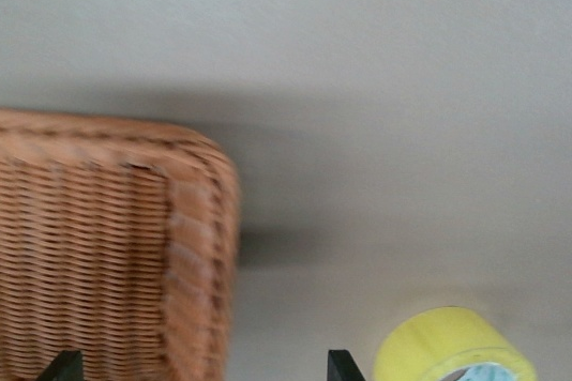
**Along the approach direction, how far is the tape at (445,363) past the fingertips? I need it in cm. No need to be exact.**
Approximately 13 centimetres.

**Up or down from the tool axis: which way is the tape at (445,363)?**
Down.

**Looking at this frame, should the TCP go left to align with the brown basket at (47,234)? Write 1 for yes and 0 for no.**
1

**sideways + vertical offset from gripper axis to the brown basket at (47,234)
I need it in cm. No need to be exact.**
Left: 11 centimetres, up: 3 centimetres.

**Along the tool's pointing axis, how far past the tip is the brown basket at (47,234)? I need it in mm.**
Approximately 107 millimetres.

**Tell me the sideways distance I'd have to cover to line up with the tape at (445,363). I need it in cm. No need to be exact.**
Right: 16 centimetres.

